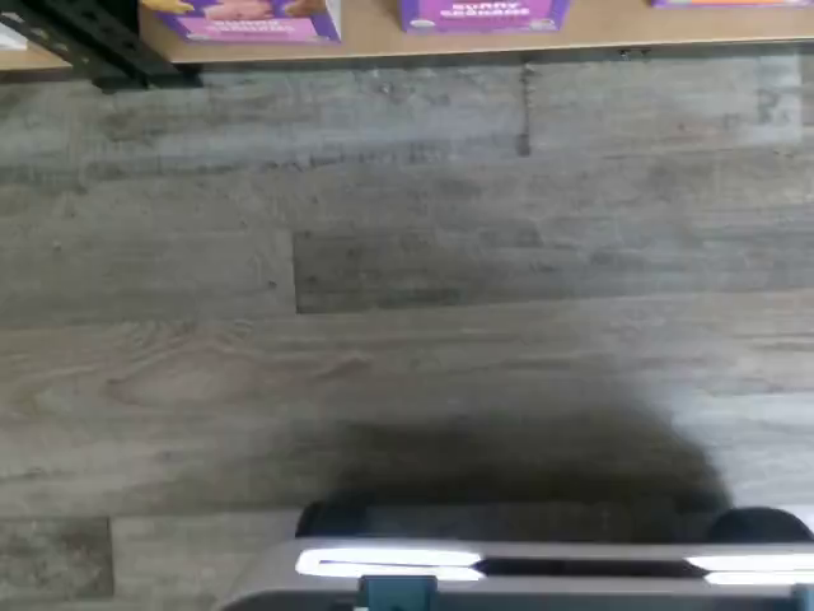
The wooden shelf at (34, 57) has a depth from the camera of 0.69 metres.
